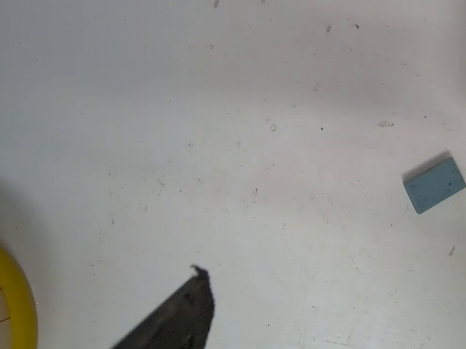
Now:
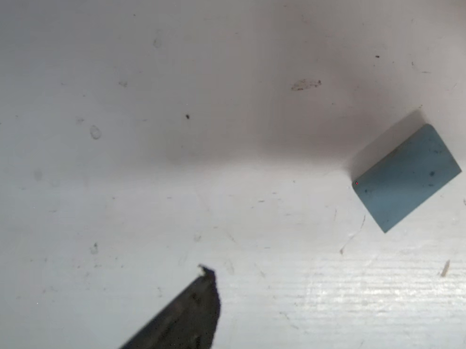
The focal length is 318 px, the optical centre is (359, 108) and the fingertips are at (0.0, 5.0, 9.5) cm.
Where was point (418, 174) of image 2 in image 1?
[442, 182]
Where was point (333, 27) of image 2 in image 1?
[404, 98]
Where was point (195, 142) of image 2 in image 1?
[322, 143]
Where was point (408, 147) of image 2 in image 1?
[437, 167]
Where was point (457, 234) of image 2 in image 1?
[461, 229]
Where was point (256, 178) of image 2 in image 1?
[350, 170]
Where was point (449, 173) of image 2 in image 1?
[459, 186]
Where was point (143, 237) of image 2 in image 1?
[283, 191]
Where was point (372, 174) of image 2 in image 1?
[417, 177]
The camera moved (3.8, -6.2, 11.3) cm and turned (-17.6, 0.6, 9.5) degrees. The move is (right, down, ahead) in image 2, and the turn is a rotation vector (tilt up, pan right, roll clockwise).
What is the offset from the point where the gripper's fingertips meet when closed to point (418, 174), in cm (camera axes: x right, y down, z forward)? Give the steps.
In image 1: (442, 182)
Lens distortion: small
Corrected for the turn = (442, 182) rotated by (17.6, -0.6, -9.5) degrees = (440, 69)
Shift in y = 69 - 174 = -105 px
Pixels from centre = 69 - 108 = -39 px
Depth = (focal length * move down - pixels from centre * move ahead) / shift = (318 * (-6.2) - (-39) * 11.3) / (-105) = (-1971.6 - (-440.7)) / (-105) = -1530.9 / (-105) = 14.6 cm
Right of the camera: about 2.7 cm
Down from the camera: about 2.8 cm
Offset = (right, down, depth) - fingertips = (2.7, 2.8, 14.6) - (0.0, 5.0, 9.5) = (2.7, -2.2, 5.1) cm
Between the fingers? no
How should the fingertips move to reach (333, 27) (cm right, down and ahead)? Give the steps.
In image 1: (404, 98)
Lens distortion: small
Corrected for the turn = (404, 98) rotated by (17.6, -0.6, -9.5) degrees = (392, -11)
Shift in x = 392 - 333 = 59 px
Pixels from centre = 392 - 359 = 33 px
Depth = (focal length * move right - pixels from centre * move ahead) / shift = (318 * 3.8 - 33 * 11.3) / 59 = (1208.4 - 372.9) / 59 = 835.5 / 59 = 14.2 cm
Right of the camera: about -1.2 cm
Down from the camera: about -3.4 cm
Offset = (right, down, depth) - fingertips = (-1.2, -3.4, 14.2) - (0.0, 5.0, 9.5) = (-1.2, -8.4, 4.7) cm
Between the fingers? no
